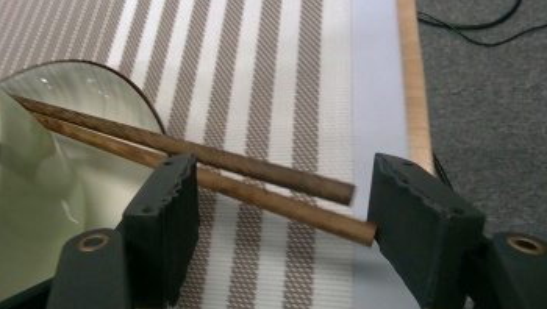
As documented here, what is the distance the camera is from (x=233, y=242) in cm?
14.4

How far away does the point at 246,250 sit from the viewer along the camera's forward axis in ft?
0.46

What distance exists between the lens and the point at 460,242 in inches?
2.77

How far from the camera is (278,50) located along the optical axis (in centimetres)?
17.8

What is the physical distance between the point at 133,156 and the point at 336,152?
0.08 meters

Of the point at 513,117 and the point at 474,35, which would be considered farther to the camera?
the point at 474,35

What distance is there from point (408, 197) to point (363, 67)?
3.80 inches

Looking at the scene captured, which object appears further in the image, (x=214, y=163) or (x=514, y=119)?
(x=514, y=119)

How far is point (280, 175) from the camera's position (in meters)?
0.09

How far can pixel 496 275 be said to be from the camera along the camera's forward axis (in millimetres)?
63

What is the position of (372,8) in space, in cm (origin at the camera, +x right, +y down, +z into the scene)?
(4.9, -7.3, 17.3)

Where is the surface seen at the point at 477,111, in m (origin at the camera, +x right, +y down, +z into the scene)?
(0.462, -0.097, 0.796)

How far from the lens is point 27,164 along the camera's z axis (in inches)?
4.20

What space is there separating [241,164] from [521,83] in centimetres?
91.1

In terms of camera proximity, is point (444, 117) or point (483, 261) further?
point (444, 117)

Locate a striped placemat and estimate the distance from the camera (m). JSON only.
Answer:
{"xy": [275, 49], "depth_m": 0.179}

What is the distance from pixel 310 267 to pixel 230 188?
56 millimetres

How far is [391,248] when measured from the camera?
0.286 feet
